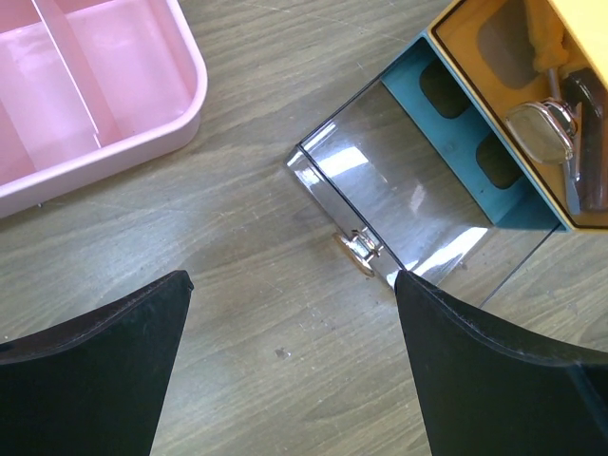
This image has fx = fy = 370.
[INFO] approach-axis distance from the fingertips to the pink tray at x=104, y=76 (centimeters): 16
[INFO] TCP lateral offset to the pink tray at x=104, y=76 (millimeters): 132 left
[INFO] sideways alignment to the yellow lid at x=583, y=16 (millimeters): 125 right
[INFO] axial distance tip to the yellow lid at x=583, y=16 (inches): 4
